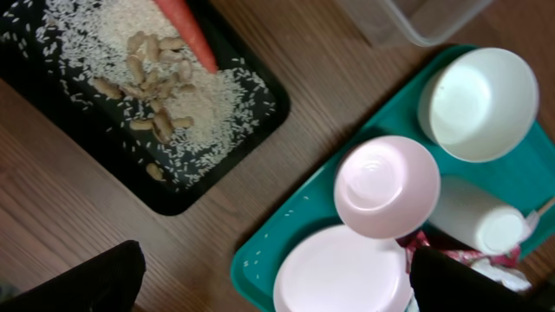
Q: If someone at the camera is told to take the rightmost of the two, which do they pick, the carrot or the white cup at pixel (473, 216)?
A: the white cup
Q: Turn the photo upside down with a half-turn. Is the white cup then to the right or left of the carrot?
A: left
